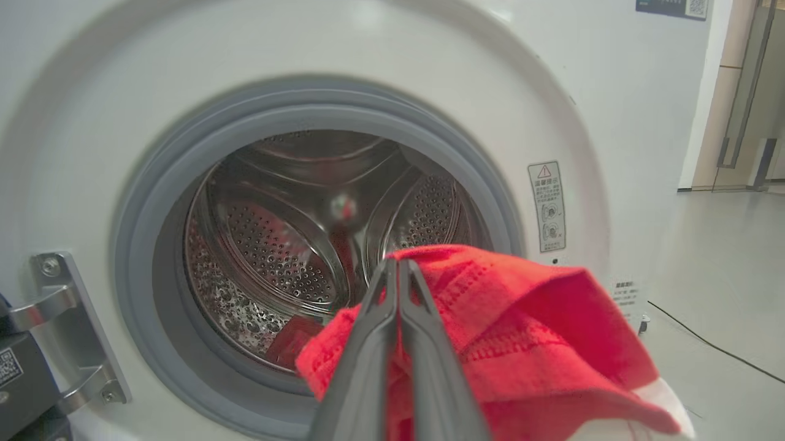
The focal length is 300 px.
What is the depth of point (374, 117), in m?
0.204
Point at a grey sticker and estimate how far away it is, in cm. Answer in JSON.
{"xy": [543, 172], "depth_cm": 23.2}
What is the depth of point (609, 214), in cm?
23.7
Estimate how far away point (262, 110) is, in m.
0.195
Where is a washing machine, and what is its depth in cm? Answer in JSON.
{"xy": [483, 155], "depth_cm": 22.8}
